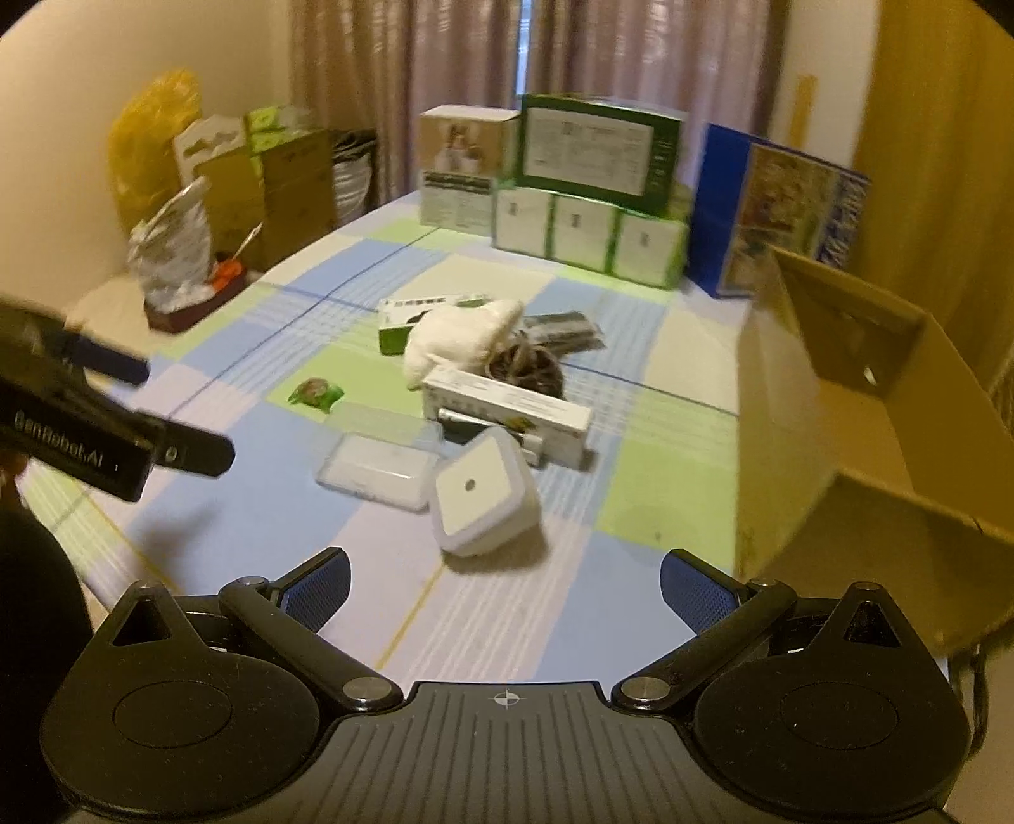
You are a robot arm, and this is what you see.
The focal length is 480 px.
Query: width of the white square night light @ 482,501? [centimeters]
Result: 6.7 centimeters.
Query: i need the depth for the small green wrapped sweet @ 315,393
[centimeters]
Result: 36.9 centimeters.
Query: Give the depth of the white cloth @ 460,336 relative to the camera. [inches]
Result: 14.9 inches.
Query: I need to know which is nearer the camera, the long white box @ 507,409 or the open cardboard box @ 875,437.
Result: The long white box.
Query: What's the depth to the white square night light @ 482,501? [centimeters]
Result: 26.2 centimeters.
